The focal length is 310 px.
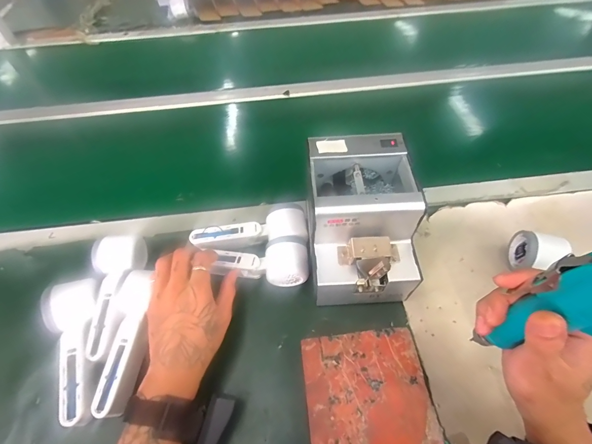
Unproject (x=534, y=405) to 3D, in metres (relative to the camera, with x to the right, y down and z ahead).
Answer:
(0.194, 0.149, 0.253)

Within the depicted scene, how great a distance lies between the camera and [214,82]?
1.041m

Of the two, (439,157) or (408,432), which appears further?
(439,157)

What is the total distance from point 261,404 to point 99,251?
292 mm

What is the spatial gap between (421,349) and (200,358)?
0.265m

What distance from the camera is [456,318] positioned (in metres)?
0.405

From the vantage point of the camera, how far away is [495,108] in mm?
1086

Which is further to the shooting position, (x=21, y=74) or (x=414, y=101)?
(x=414, y=101)

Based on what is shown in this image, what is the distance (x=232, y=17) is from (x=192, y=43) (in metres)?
0.148

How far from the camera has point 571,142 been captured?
110.0 centimetres

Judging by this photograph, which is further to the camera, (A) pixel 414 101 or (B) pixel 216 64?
(A) pixel 414 101

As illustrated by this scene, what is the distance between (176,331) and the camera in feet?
1.079

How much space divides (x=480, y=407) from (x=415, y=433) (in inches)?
3.95

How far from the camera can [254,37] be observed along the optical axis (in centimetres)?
96.7

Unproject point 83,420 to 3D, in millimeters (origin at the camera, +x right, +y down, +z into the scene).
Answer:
(-226, 211, 331)

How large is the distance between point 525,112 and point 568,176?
0.665 meters

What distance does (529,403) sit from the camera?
25.5 cm

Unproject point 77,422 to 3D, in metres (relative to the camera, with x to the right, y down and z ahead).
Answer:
(-0.230, 0.211, 0.327)

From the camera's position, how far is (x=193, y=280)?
349 millimetres

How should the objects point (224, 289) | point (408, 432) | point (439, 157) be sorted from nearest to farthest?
point (408, 432) < point (224, 289) < point (439, 157)

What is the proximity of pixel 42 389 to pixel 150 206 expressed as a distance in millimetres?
583

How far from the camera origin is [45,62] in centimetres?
86.8

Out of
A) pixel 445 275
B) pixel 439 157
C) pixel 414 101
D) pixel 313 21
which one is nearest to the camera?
pixel 445 275
